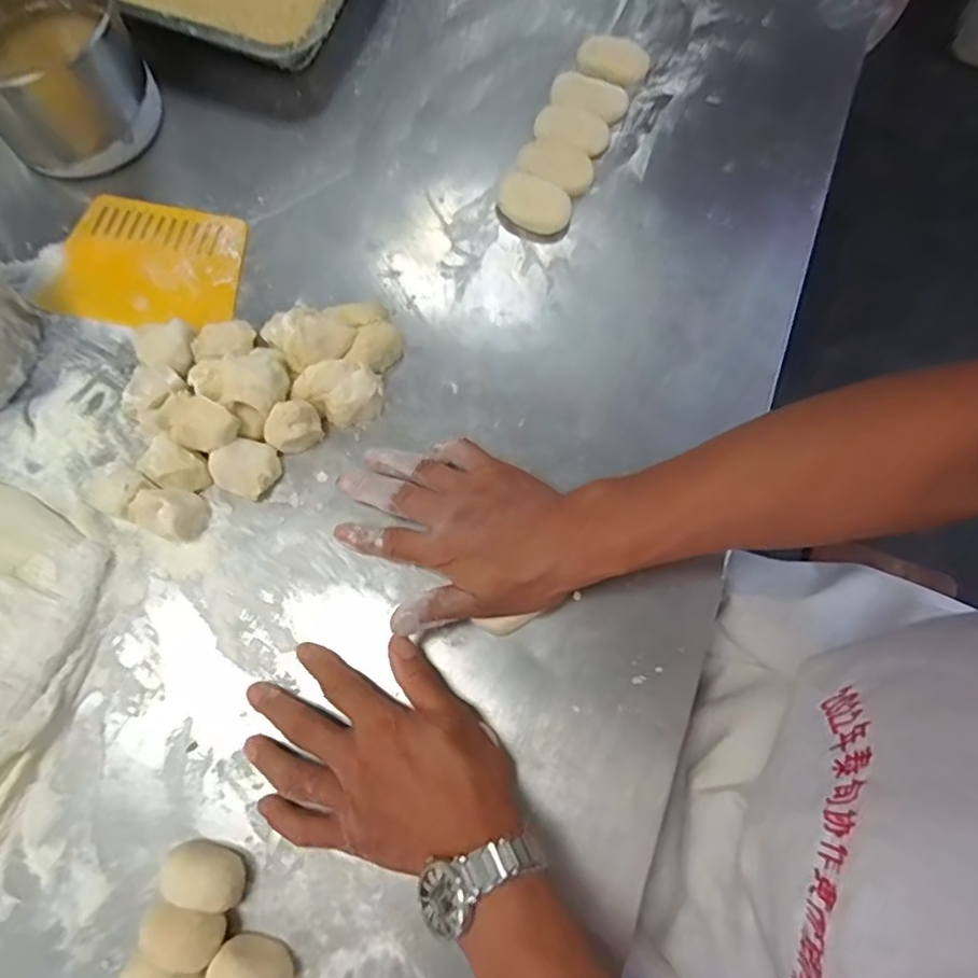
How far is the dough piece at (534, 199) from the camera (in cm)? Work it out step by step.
Edge pixels: (498, 190), (570, 219)
Physical span ≈ 6.8 cm
Span in pixels = √((570 − 498)² + (219 − 190)²) = 78 px
Focal length ≈ 650 px
Distance = focal length × physical span ÷ span in pixels = 650 × 6.8 ÷ 78 = 56.7 cm
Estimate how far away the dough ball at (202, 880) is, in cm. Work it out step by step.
Edge pixels: (158, 876), (246, 876)
Physical span ≈ 5.5 cm
Span in pixels = 246 − 158 = 88 px
Distance = focal length × physical span ÷ span in pixels = 650 × 5.5 ÷ 88 = 40.6 cm
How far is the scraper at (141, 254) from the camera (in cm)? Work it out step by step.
Edge pixels: (61, 250), (239, 282)
Physical span ≈ 15.4 cm
Span in pixels = √((239 − 61)² + (282 − 250)²) = 181 px
Distance = focal length × physical span ÷ span in pixels = 650 × 15.4 ÷ 181 = 55.3 cm
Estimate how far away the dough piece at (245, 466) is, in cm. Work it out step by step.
Edge pixels: (208, 468), (283, 468)
Physical span ≈ 5.6 cm
Span in pixels = 283 − 208 = 75 px
Distance = focal length × physical span ÷ span in pixels = 650 × 5.6 ÷ 75 = 48.5 cm
